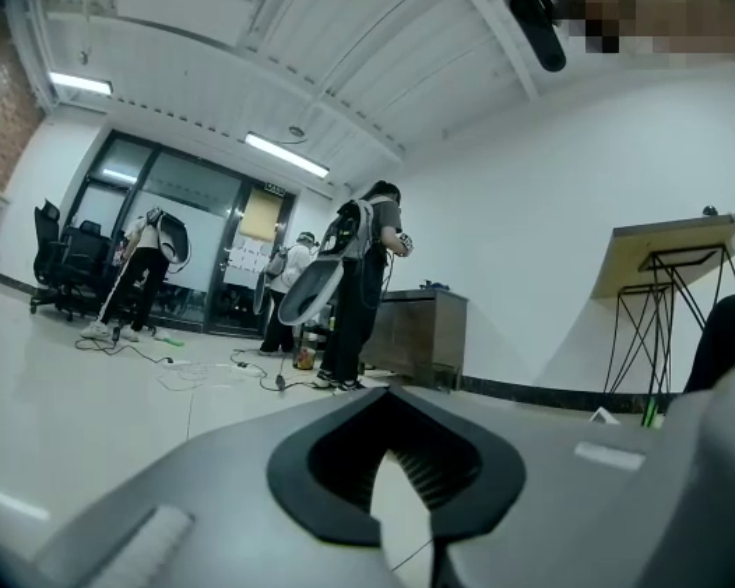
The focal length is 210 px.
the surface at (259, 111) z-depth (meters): 2.06
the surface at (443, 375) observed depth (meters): 1.04
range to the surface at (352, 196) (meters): 3.46
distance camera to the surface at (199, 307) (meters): 2.59
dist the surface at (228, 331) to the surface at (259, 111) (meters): 3.06
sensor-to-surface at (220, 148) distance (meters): 2.47
